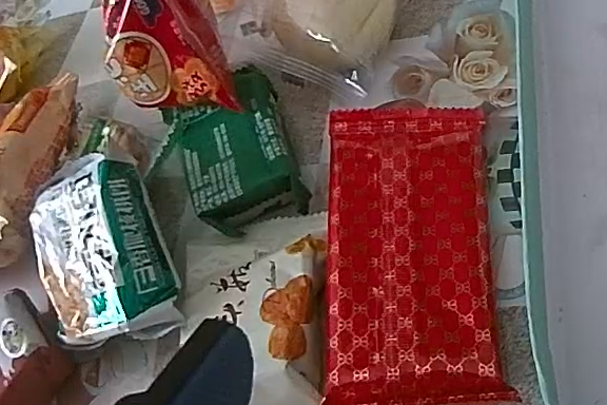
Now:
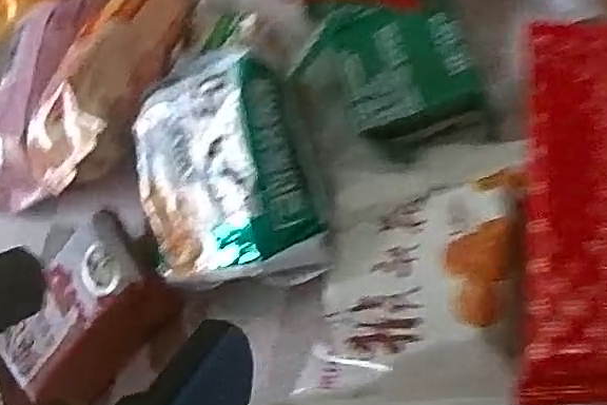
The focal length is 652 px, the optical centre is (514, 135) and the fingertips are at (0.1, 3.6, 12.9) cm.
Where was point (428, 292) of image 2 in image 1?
[253, 336]
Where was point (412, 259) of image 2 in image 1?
[239, 312]
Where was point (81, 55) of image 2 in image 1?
out of view
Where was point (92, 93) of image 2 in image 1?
out of view
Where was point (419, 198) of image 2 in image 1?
[248, 263]
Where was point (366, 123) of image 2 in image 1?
[202, 207]
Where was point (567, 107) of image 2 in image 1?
[358, 180]
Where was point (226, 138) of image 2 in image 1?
[95, 225]
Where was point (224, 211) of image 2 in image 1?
[99, 283]
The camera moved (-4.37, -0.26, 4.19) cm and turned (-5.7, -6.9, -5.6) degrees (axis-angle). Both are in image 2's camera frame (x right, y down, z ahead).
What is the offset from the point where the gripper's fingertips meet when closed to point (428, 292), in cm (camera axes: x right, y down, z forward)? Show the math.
Match in image 1: (253, 336)
Lens distortion: too large to triangulate
Estimated depth ≈ 16.2 cm
Right of the camera = (x - centre x) · depth / focal length = (428 - 514) · 16.2 / 652 = -2.1 cm
Down from the camera = (y - centre y) · depth / focal length = (292 - 135) · 16.2 / 652 = 3.9 cm
From the fingertips = (right, down, depth) - fingertips = (-2.1, 3.9, 16.2) - (0.1, 3.6, 12.9) = (-2.2, 0.3, 3.3) cm
Between the fingers? no
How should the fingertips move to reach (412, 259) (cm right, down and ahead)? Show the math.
Match in image 1: (239, 312)
Lens distortion: too large to triangulate
Estimated depth ≈ 17.0 cm
Right of the camera = (x - centre x) · depth / focal length = (412 - 514) · 17.0 / 652 = -2.7 cm
Down from the camera = (y - centre y) · depth / focal length = (259 - 135) · 17.0 / 652 = 3.2 cm
From the fingertips = (right, down, depth) - fingertips = (-2.7, 3.2, 17.0) - (0.1, 3.6, 12.9) = (-2.8, -0.4, 4.1) cm
Between the fingers? no
